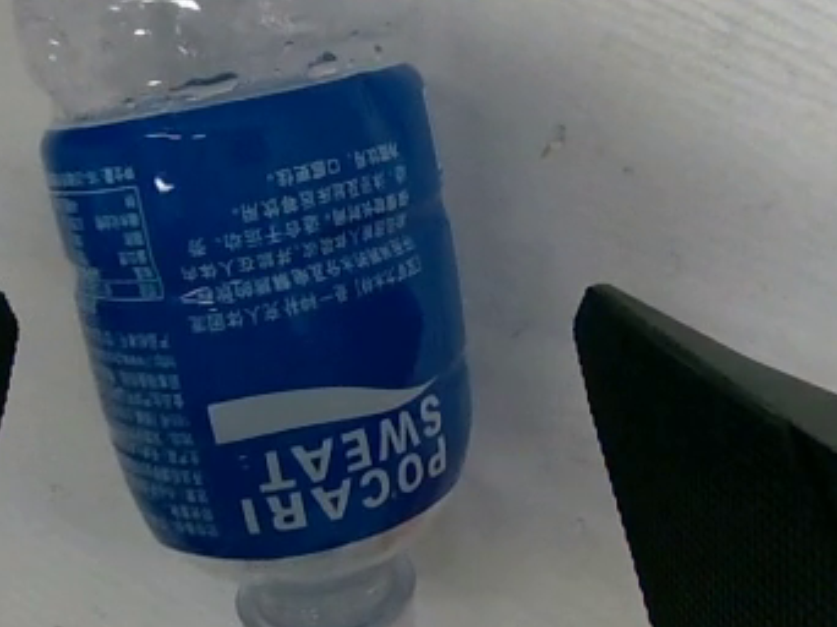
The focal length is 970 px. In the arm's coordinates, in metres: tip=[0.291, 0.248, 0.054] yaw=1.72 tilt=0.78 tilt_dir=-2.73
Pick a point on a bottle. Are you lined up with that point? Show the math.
Bottle: at (248, 307)
Spot straight below the gripper: (294, 290)
Offset right in the picture ≈ -0.003 m
Offset up in the picture ≈ 0.001 m
Picture right, in the arm's axes = (cos(yaw), sin(yaw)) = (cos(1.72), sin(1.72)) = (-0.149, 0.989)
Picture up, in the arm's axes = (-sin(yaw), cos(yaw)) = (-0.989, -0.149)
Move = offset right × picture right + offset up × picture up = -0.003 × (-0.149, 0.989) + 0.001 × (-0.989, -0.149) = (-0.001, -0.003) m
Goal = tip + move = (0.291, 0.248) + (-0.001, -0.003) = (0.290, 0.245) m
Length of the move = √((-0.001)² + (-0.003)²) = 0.003 m
Lined up (within 0.02 m)? 0.003 < 0.02, so yes
